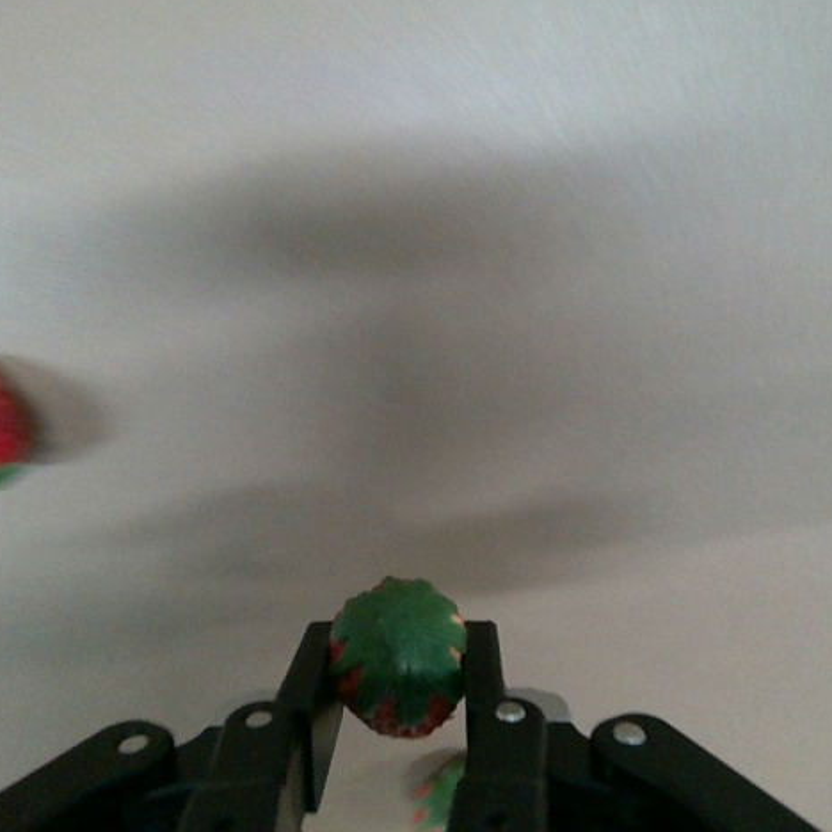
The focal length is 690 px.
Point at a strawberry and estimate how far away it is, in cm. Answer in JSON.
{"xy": [397, 658], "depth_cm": 13.5}
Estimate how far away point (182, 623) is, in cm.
23.0
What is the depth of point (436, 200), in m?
0.181
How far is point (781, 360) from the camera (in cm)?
19.2
